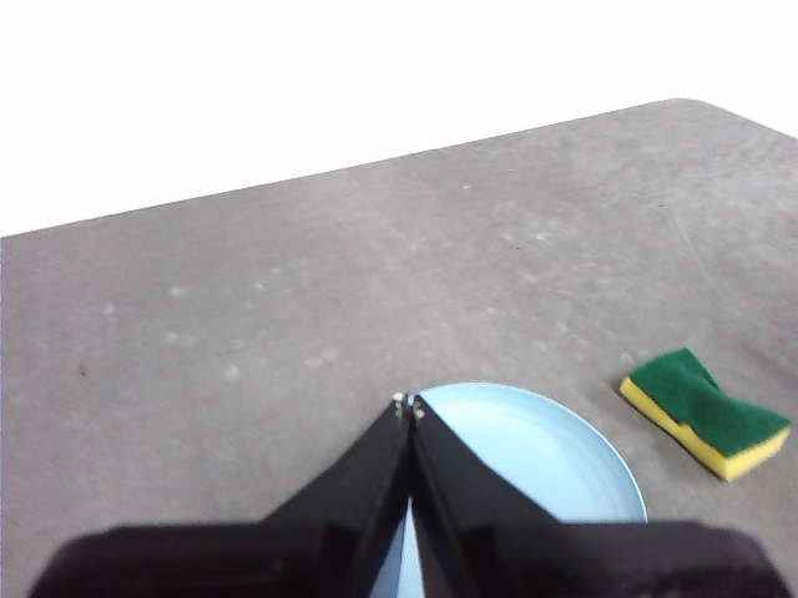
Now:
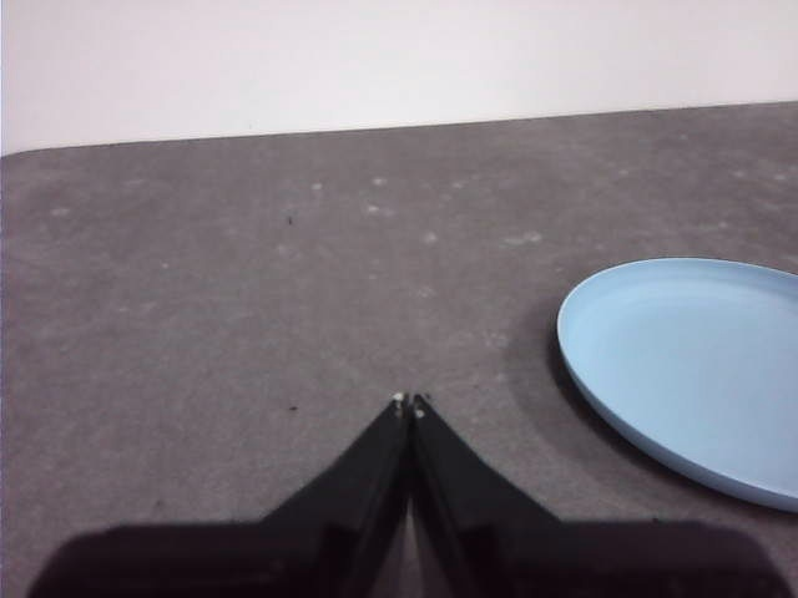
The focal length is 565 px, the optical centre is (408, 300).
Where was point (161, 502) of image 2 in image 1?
out of view
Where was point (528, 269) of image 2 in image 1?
[323, 401]
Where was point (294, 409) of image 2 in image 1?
out of view
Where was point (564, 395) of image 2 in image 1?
hidden
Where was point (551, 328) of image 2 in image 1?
hidden
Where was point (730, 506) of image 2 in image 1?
out of view
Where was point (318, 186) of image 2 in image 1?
[111, 307]
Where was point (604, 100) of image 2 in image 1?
[396, 145]
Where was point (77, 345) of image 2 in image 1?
out of view
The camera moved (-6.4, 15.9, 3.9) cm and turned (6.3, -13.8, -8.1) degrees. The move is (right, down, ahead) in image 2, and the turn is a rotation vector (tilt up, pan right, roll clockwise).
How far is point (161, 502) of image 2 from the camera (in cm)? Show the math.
Same point in image 1: out of view, so can't triangulate
Depth ≈ 25.7 cm
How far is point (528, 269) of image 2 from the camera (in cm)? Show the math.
Same point in image 1: (323, 401)
Lens distortion: small
Corrected for the turn = (323, 401) rotated by (-6.3, 13.8, 8.1) degrees = (441, 462)
Parallax in y = 462 - 269 = 193 px
Pixels from centre = 462 - 300 = 162 px
Depth = (focal length · move down - pixels from centre · move ahead) / parallax = (565 · 15.9 - 162 · 3.9) / 193 = (8983.5 - 631.8) / 193 = 8351.7 / 193 = 43.3 cm
